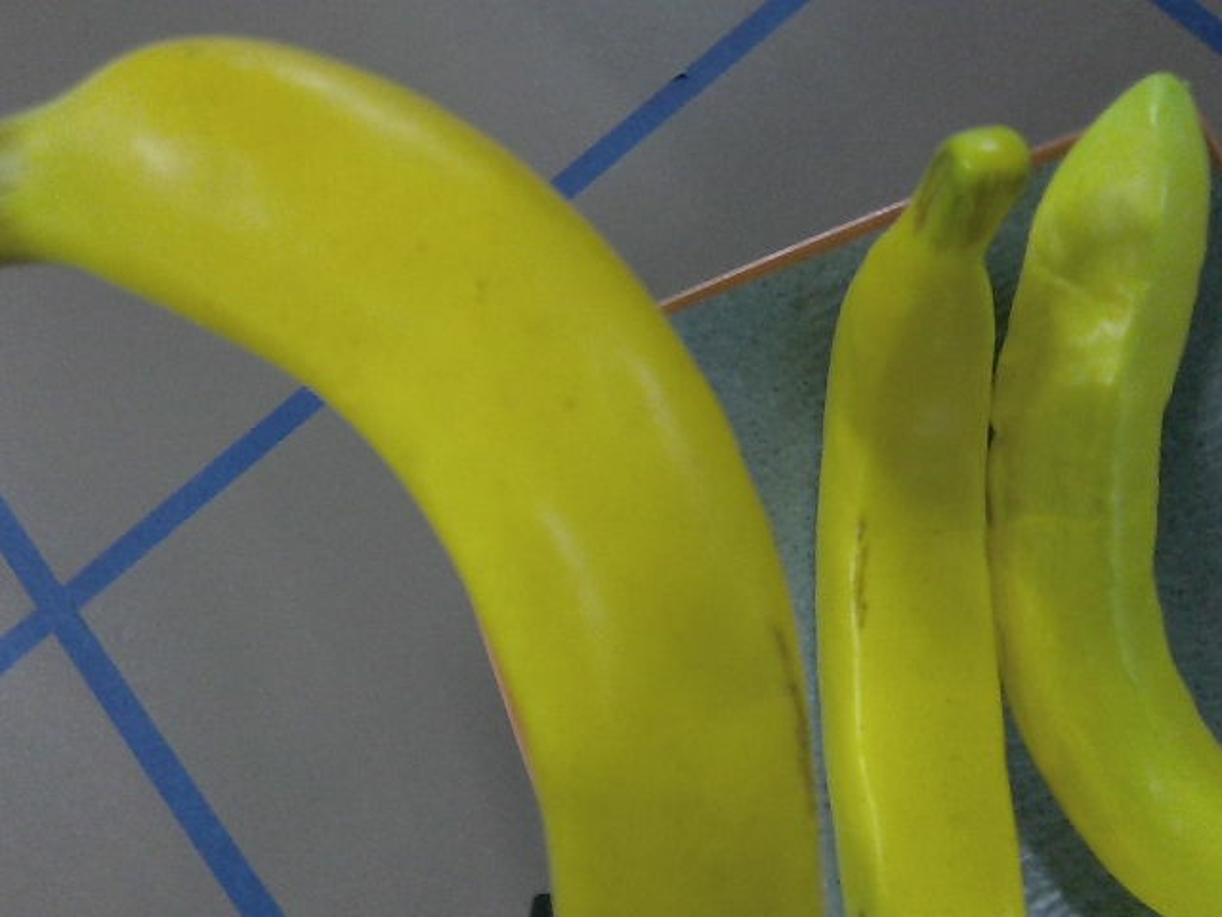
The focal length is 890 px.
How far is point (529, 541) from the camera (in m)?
0.104
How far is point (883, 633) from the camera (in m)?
0.190
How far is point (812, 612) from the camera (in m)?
0.217
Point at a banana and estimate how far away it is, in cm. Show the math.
Position in the image: (273, 191)
Edges: (135, 52), (818, 858)
Span in pixels = √((818 − 135)² + (858 − 52)²) = 1056 px
True span ≈ 12.8 cm
Depth = focal length × true span ÷ span in pixels = 890 × 12.8 ÷ 1056 = 10.8 cm
